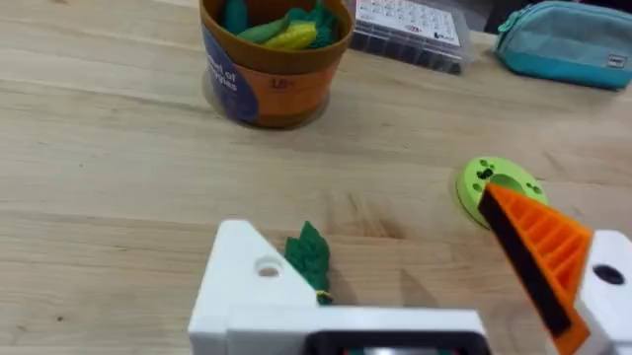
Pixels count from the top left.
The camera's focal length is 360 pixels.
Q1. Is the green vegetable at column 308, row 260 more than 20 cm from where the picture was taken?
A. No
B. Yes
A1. B

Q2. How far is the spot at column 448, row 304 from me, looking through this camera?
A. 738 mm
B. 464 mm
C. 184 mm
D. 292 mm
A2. D

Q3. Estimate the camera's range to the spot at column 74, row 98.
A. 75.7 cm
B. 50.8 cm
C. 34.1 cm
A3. C

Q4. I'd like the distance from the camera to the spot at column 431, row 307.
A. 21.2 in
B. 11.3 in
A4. B

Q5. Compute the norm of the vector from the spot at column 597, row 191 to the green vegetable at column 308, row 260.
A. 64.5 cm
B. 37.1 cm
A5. B

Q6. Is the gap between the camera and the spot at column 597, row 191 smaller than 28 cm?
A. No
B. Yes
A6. A

